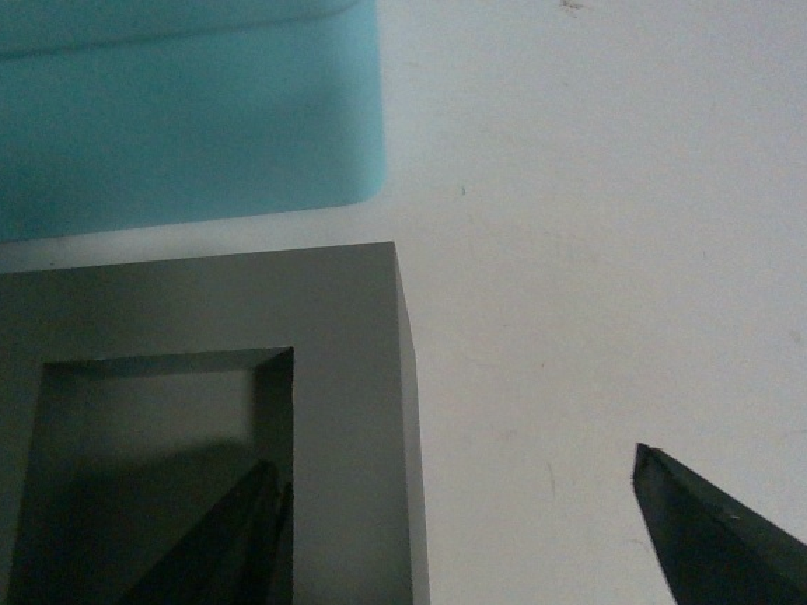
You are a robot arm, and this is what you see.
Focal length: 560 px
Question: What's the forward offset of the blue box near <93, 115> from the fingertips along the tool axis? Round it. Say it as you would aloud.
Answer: eight centimetres

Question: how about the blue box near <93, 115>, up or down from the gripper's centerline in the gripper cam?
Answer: up

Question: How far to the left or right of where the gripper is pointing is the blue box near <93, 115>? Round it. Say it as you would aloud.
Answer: eight centimetres left

